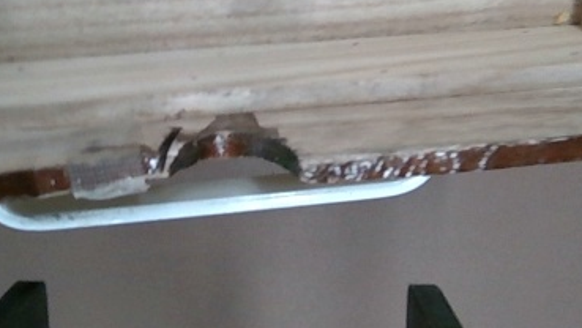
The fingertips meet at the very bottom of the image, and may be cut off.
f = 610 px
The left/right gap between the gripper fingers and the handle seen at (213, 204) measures 8 mm to the left.
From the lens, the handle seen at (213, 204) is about 221 mm away.
